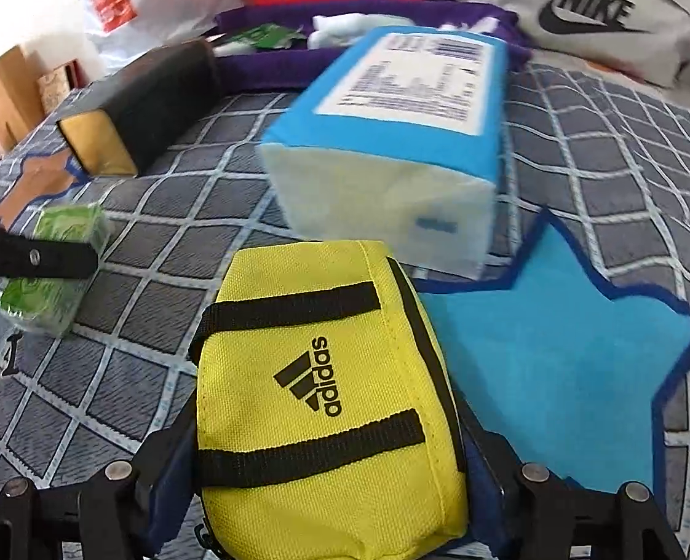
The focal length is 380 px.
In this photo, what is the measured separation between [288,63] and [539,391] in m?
0.271

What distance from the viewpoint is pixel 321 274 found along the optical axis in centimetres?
12.6

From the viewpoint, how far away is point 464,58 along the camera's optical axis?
0.164m

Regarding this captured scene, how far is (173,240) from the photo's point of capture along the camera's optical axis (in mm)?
187

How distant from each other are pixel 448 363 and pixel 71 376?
0.170 metres

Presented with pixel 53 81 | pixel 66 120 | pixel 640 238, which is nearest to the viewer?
pixel 640 238

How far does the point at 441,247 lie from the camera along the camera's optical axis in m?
0.144

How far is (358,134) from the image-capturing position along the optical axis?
12.7 centimetres

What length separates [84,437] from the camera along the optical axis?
12.3cm

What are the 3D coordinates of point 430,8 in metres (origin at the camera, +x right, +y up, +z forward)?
(0.101, 0.311, 0.343)

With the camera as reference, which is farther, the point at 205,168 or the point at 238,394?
the point at 205,168

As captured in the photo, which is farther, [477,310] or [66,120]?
[66,120]

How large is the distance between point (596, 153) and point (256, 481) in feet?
0.820

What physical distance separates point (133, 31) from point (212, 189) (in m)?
0.392

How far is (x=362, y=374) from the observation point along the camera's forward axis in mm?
104

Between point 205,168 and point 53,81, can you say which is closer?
point 205,168

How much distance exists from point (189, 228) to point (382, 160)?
119mm

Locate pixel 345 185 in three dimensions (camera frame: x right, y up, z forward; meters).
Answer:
(0.001, 0.035, 0.136)

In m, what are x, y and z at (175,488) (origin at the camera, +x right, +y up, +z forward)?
(-0.040, -0.049, 0.073)

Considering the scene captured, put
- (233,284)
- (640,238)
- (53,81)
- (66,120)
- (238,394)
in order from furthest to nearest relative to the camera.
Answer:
(53,81)
(66,120)
(640,238)
(233,284)
(238,394)

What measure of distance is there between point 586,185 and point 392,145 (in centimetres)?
13.6

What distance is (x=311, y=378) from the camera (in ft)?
0.343

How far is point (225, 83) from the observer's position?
0.930 ft
